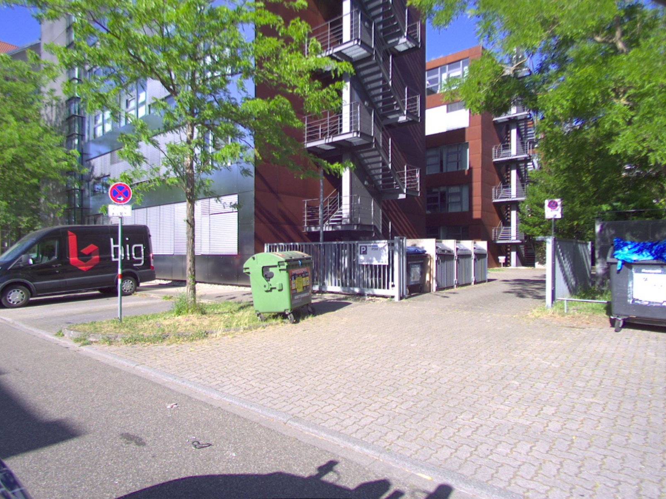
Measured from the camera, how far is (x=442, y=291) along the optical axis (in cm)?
1380

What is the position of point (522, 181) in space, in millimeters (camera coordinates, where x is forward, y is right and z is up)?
(35942, 15996, 5637)

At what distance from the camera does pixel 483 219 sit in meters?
32.9

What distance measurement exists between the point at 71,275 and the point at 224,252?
17.0ft

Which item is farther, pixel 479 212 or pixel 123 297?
pixel 479 212

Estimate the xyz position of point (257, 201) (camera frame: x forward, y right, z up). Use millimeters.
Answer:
(14688, -2716, 1666)

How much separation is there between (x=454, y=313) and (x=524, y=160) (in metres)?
29.2

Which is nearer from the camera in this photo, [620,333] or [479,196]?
[620,333]

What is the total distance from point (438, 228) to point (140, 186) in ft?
93.2

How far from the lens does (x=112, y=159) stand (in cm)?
2226

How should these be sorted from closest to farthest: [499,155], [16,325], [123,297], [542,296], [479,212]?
1. [16,325]
2. [542,296]
3. [123,297]
4. [479,212]
5. [499,155]

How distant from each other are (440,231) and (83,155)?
30.1m

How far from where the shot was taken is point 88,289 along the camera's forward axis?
1338 cm

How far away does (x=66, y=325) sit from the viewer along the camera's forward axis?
8.94 metres

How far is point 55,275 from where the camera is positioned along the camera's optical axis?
12610mm

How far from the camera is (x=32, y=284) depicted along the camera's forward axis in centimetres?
1209

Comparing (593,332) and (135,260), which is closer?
(593,332)

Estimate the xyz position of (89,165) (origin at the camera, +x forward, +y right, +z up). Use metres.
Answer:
(24.20, -14.58, 4.88)

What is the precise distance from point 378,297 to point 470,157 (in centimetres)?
2459

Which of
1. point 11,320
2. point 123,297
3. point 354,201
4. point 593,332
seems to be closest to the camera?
point 593,332

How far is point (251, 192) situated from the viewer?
14.6 m

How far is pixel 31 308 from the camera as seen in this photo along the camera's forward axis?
11.9m

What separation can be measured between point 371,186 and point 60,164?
17.1 meters
